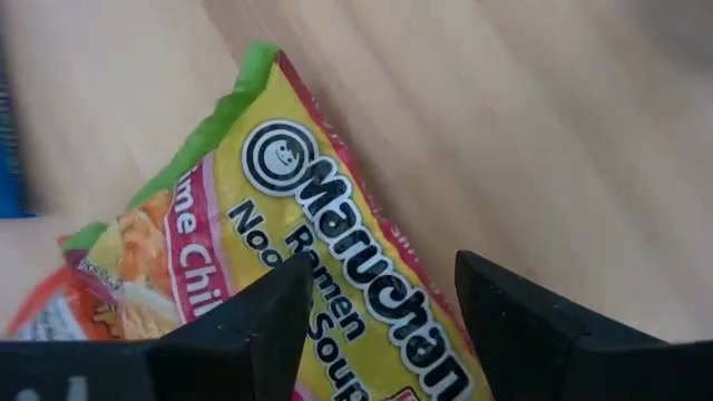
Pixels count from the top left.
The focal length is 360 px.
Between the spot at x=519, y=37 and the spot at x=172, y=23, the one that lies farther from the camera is the spot at x=172, y=23.
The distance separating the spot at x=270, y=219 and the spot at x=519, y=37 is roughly 3.9 in.
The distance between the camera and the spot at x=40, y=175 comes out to 6.9 in.
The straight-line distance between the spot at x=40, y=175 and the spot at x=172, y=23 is 4.0 in.
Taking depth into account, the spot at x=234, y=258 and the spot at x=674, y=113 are 5.5 in apart.
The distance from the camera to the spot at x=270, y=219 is 4.3 in.
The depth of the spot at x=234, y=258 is 4.5 in.
